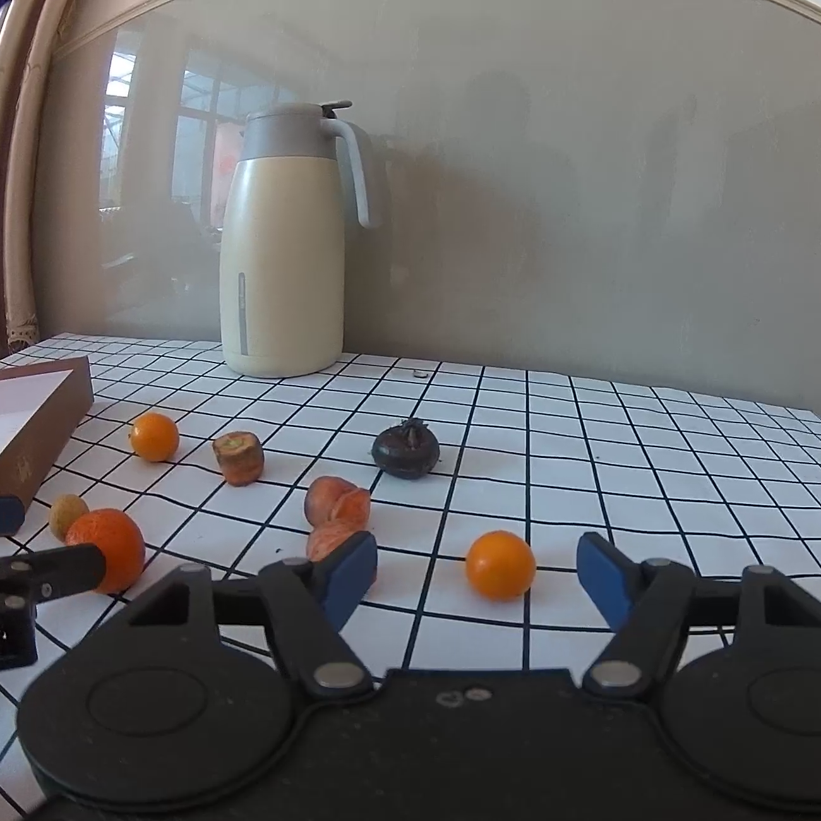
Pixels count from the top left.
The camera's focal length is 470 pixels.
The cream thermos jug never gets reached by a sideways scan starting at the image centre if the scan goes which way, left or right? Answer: Right
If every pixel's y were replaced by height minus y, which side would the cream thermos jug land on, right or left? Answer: Left
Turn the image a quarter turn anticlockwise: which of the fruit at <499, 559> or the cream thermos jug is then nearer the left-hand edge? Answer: The cream thermos jug
